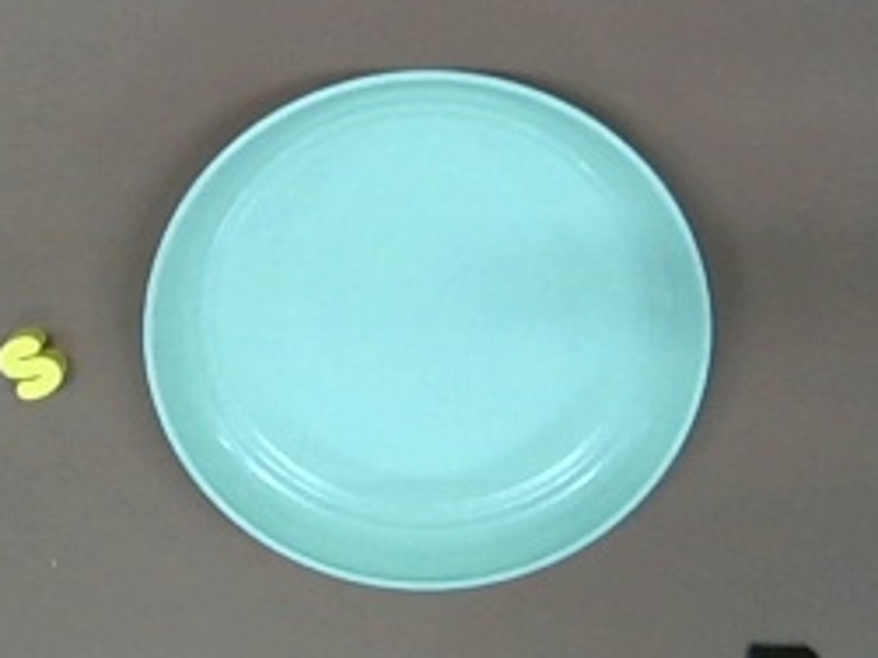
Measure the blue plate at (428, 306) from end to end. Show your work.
Physical span ≈ 19.5 cm
Edges: (145, 329), (708, 329)
Span in the image = 708 − 145 = 563 px
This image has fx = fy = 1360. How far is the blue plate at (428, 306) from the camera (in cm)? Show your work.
Depth = focal length × physical span / span in the image = 1360 × 19.5 / 563 = 47.1 cm
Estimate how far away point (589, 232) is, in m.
0.480
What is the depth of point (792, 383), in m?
0.501
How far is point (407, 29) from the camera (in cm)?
45.9
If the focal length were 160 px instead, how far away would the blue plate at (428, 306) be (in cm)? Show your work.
Depth = focal length × physical span / span in the image = 160 × 19.5 / 563 = 5.5 cm
